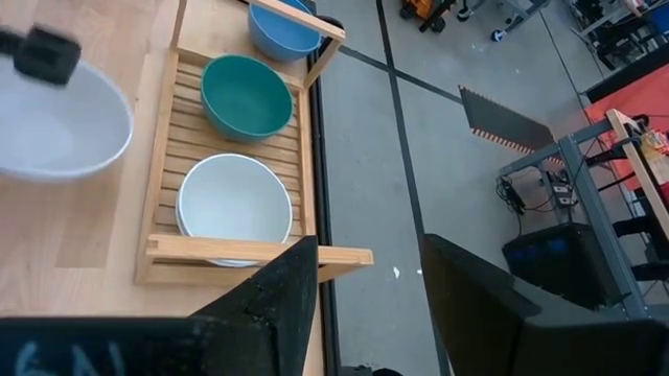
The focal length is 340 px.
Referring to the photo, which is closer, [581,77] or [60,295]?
[60,295]

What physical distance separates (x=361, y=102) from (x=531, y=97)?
97.82 inches

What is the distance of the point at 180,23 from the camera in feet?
1.67

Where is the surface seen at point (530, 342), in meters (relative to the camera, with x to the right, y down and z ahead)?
(0.032, 0.025, 0.055)

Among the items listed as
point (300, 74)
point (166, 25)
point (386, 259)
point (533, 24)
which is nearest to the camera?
point (166, 25)

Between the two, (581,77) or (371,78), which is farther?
(581,77)

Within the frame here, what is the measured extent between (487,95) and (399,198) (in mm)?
1771

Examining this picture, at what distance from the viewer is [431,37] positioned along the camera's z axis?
2948mm

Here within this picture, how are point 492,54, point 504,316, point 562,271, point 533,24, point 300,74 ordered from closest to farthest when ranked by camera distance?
point 504,316, point 300,74, point 562,271, point 492,54, point 533,24

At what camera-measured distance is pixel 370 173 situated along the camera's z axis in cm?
191.9

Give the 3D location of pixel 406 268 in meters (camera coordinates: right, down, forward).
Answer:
(0.373, 0.419, 1.787)

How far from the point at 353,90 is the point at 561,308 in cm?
217.5

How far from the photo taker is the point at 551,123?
3.62m

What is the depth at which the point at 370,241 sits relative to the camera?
1.73 meters

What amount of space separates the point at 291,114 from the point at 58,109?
1.004ft

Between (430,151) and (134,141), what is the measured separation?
6.718 ft

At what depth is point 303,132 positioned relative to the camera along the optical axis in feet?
2.09

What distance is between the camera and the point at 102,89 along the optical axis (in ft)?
1.31

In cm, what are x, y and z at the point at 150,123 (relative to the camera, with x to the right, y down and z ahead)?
(-28.0, -10.0, 50.5)

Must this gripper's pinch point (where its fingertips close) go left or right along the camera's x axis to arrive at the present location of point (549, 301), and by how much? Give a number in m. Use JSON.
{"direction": "right", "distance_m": 0.030}

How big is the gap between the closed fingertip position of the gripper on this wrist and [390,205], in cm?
182.6

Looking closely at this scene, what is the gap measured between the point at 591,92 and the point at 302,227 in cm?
541.6

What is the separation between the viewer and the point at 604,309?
191.2 cm

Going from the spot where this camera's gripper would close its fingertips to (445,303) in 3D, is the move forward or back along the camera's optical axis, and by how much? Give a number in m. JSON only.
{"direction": "back", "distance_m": 0.023}

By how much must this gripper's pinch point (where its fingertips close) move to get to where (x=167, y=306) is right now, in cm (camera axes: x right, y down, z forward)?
(-22.5, 13.1, 31.9)

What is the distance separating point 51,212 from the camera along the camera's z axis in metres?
0.40

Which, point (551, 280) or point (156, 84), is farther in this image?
point (551, 280)
